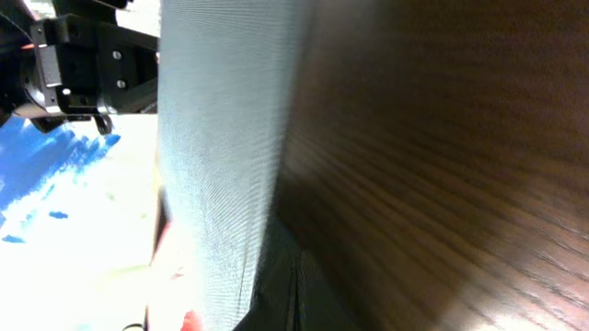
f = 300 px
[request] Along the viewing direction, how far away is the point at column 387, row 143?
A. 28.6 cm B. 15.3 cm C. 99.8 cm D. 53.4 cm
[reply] B. 15.3 cm
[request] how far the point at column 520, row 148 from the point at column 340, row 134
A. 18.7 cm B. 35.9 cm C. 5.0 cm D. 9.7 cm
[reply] D. 9.7 cm
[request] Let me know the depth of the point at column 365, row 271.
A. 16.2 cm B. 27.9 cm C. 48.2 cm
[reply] A. 16.2 cm
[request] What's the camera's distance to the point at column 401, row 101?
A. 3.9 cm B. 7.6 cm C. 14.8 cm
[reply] C. 14.8 cm
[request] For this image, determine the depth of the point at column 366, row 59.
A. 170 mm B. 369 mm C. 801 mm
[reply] A. 170 mm
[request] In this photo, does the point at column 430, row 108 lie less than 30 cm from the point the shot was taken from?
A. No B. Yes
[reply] B. Yes
